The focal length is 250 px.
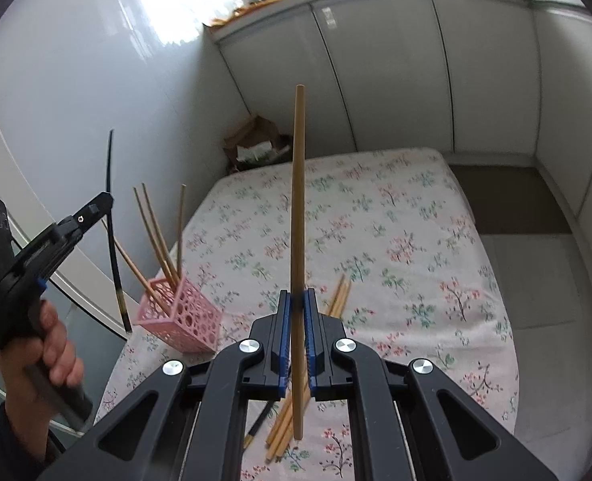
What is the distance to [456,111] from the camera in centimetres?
65.1

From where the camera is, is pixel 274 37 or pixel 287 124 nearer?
pixel 274 37

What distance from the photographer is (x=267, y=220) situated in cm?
47.3

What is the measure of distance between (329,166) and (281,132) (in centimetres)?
55.0

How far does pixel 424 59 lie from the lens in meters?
0.56

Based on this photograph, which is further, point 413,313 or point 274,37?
point 274,37

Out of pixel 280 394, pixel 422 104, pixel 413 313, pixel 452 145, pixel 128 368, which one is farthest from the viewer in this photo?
pixel 452 145

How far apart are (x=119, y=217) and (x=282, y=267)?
438 mm

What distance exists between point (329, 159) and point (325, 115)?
43.6 centimetres

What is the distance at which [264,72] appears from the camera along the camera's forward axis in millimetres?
776

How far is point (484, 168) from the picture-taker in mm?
773

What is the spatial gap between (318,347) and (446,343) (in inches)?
8.70

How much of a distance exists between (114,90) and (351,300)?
71.9 centimetres

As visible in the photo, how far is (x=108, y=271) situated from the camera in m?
0.46

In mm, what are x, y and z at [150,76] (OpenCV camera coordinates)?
(-423, -476, 505)

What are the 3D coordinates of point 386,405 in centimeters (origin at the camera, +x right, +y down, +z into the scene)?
(2.3, 4.3, 5.0)

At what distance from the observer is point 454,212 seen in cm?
32.5

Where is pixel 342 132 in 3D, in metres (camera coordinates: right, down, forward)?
(0.180, -0.422, 0.888)

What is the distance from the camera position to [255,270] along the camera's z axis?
0.39 m

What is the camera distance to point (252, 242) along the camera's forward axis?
1.452 ft

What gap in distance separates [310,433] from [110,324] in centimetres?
40.3

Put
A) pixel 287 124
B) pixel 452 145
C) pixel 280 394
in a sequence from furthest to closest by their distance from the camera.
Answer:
pixel 287 124 → pixel 452 145 → pixel 280 394
